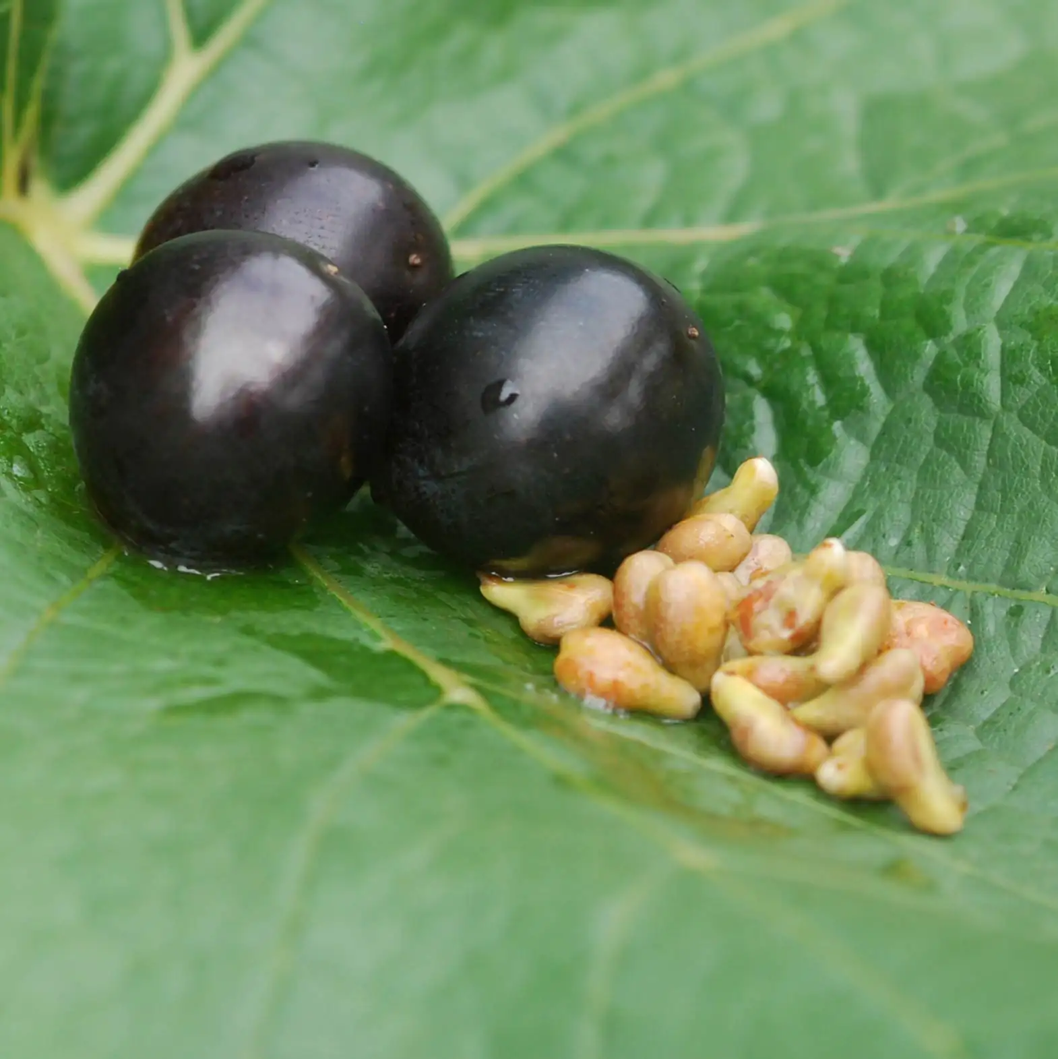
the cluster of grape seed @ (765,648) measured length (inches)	1
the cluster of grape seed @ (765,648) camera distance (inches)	4
